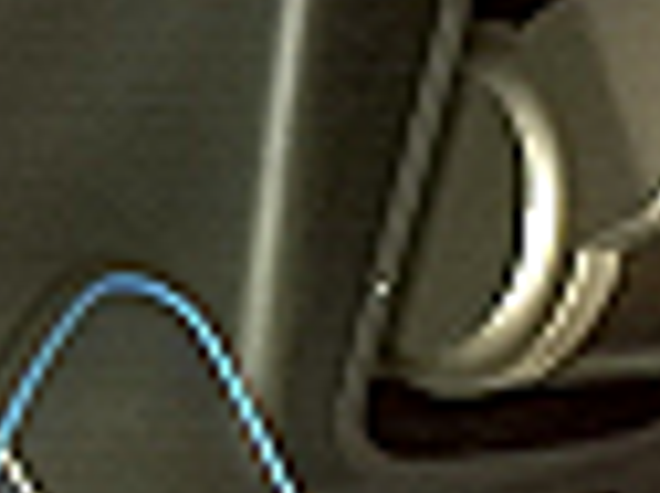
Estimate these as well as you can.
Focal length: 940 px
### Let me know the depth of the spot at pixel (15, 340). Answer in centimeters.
29.2 cm

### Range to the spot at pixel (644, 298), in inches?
12.5 in

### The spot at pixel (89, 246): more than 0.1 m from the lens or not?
Yes

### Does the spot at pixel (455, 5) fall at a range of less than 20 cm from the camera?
No

